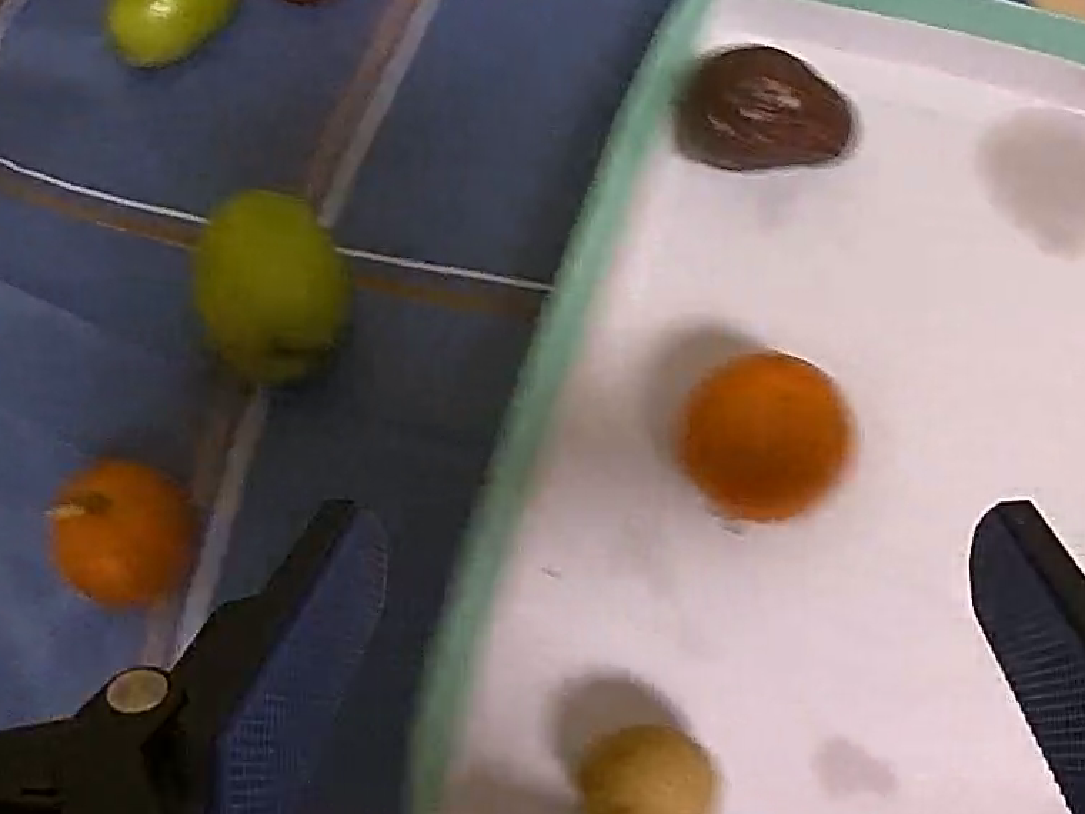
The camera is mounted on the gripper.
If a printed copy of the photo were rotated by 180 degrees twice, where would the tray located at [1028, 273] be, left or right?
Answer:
right
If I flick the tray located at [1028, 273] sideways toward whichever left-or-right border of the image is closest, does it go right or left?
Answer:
right
